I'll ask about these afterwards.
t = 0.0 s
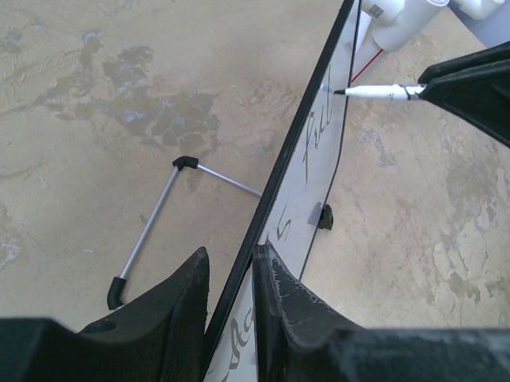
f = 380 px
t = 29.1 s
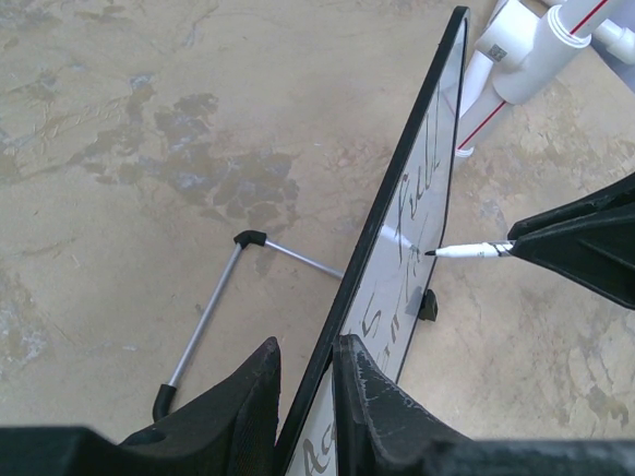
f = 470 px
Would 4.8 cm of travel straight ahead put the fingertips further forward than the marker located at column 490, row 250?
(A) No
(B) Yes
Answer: A
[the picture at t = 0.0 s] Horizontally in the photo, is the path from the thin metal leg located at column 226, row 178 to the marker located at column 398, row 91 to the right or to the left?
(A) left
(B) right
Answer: B
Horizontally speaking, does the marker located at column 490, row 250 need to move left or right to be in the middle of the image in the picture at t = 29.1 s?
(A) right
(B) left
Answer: B
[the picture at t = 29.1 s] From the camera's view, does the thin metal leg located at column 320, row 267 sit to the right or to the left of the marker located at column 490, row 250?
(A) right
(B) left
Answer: B
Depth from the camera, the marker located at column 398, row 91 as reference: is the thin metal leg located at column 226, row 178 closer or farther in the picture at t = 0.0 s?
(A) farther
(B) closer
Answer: A
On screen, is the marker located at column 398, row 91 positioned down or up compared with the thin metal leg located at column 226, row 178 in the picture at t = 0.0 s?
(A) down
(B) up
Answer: B
